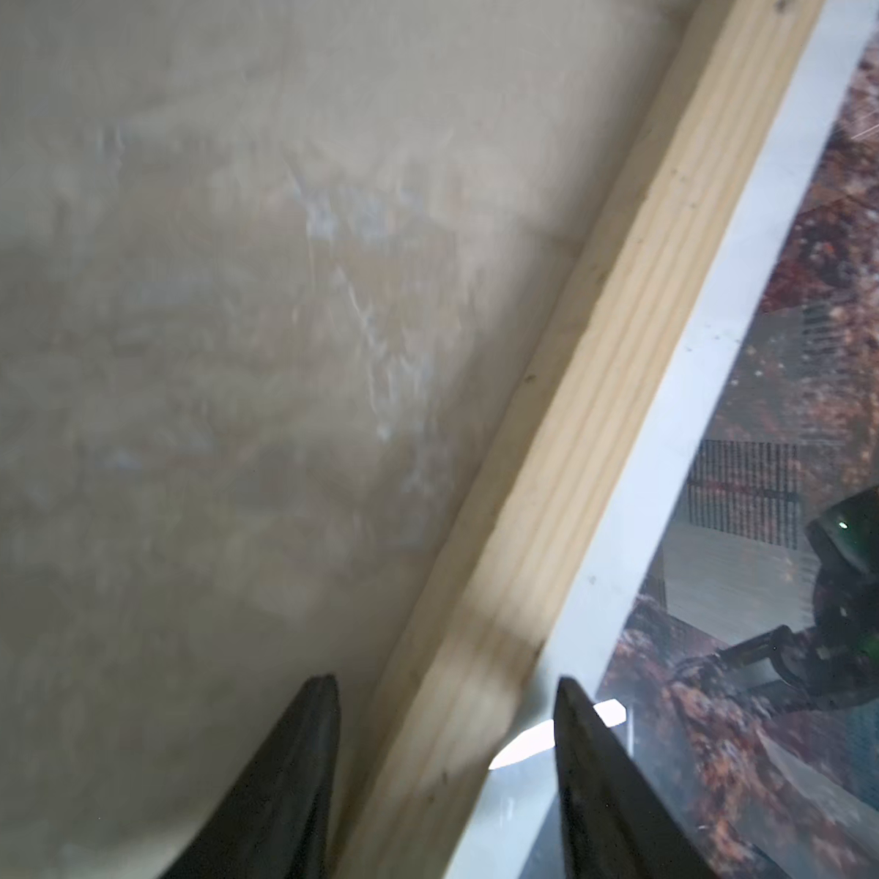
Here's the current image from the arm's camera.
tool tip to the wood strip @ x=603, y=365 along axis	0.030m.
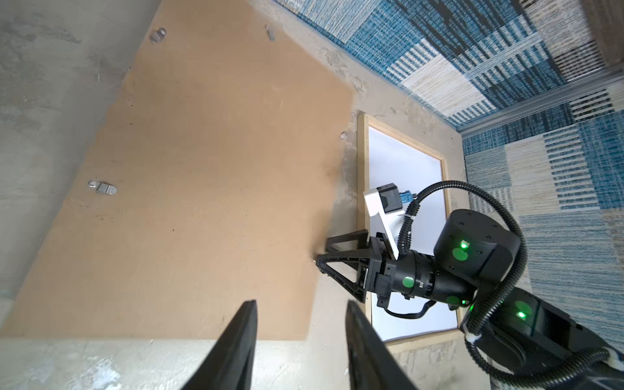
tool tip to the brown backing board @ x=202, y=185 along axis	0.209m.
